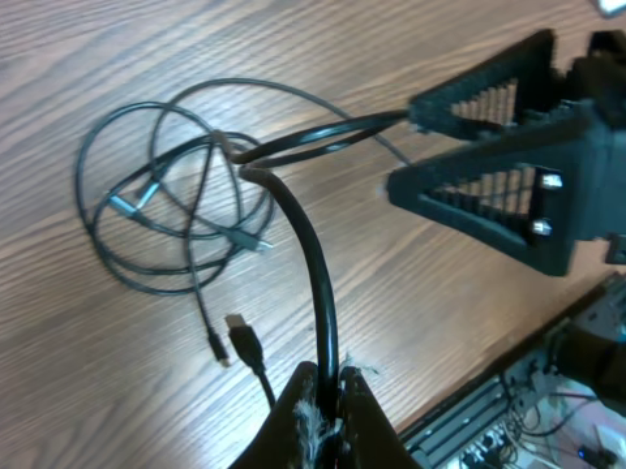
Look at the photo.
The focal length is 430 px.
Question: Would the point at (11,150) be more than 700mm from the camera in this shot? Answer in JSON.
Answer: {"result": false}

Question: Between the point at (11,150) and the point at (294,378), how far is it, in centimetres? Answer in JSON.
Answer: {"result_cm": 36}

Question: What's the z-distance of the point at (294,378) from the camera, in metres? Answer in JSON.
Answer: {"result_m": 0.08}

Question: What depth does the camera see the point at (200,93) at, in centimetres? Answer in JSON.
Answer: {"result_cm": 38}

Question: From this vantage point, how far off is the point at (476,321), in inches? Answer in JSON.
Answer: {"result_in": 20}

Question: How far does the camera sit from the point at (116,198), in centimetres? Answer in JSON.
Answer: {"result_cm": 36}

